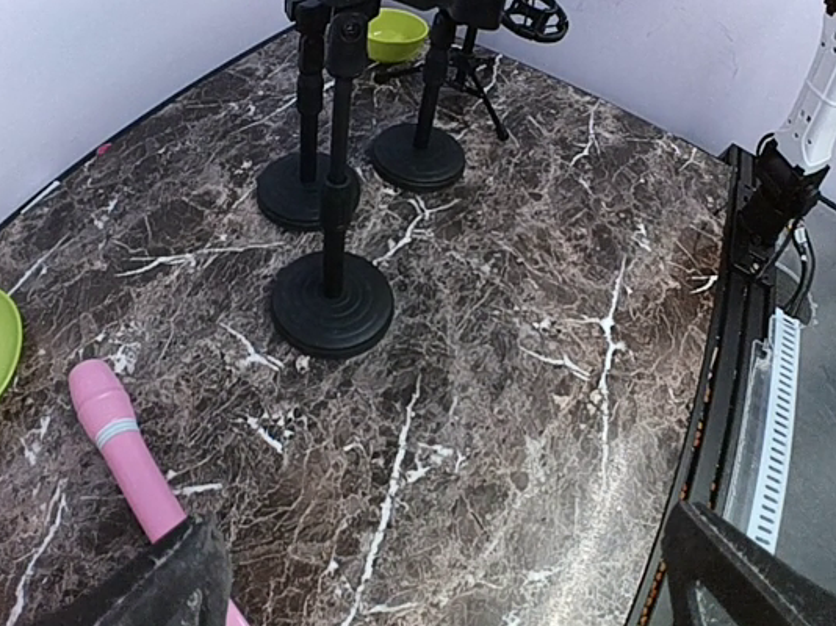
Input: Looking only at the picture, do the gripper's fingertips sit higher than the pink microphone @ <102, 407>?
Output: no
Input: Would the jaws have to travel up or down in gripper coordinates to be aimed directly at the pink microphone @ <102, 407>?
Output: down
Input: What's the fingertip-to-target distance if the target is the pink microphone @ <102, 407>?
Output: around 346 millimetres
